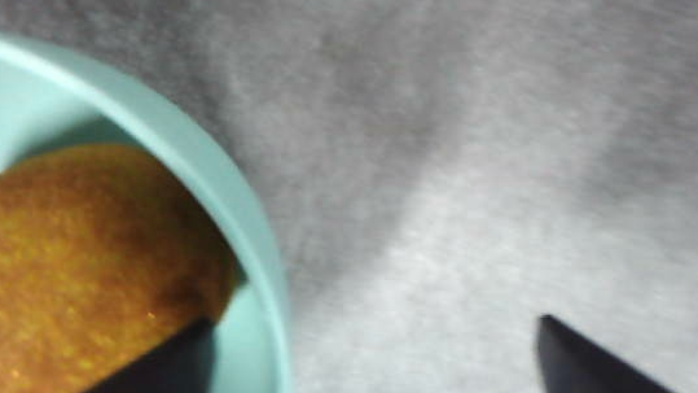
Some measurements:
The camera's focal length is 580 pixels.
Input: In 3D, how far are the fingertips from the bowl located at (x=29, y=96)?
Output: ~91 millimetres
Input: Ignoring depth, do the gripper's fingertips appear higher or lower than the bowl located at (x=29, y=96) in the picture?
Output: lower
